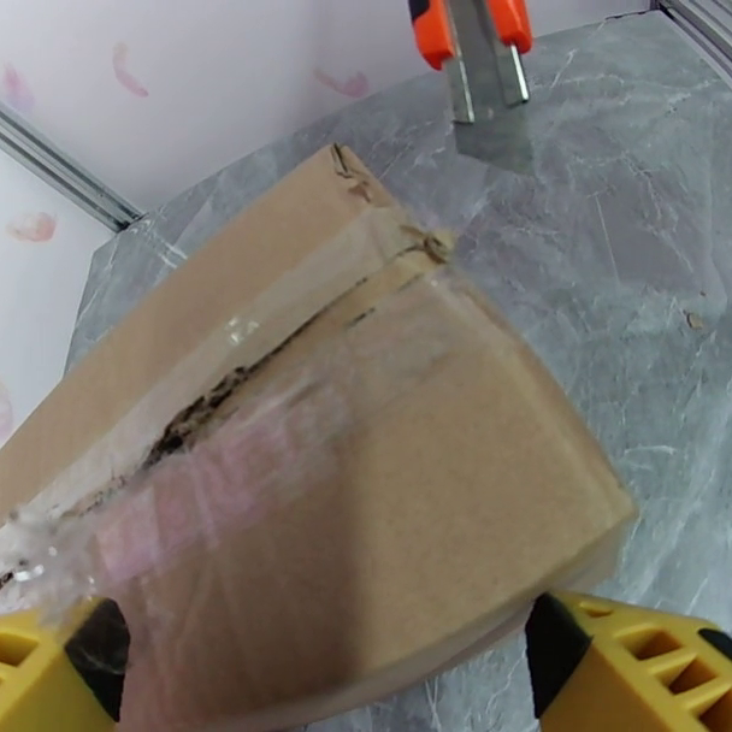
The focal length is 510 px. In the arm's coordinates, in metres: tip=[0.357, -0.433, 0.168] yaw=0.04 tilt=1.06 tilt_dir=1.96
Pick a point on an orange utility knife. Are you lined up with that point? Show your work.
Orange utility knife: at (467, 39)
Where the gripper would land if lowered vertically: (509, 611)
Offset right in the picture ~ 0.055 m (as if seen from straight overhead; perspective puts the point's pixel left of the landing spot)
Offset up in the picture ~ 0.120 m
Picture right, in the arm's axes = (cos(yaw), sin(yaw)) = (cos(0.04), sin(0.04)) = (0.999, 0.040)
Picture up, in the arm's axes = (-sin(yaw), cos(yaw)) = (-0.040, 0.999)
Move = offset right * picture right + offset up * picture up = 0.055 * (0.999, 0.040) + 0.120 * (-0.040, 0.999) = (0.050, 0.122) m
Goal = tip + move = (0.357, -0.433) + (0.050, 0.122) = (0.407, -0.311) m
Distance to move = sqrt(0.050**2 + 0.122**2) = 0.132 m
Lined up (within 0.02 m)? 0.132 >= 0.02, so no
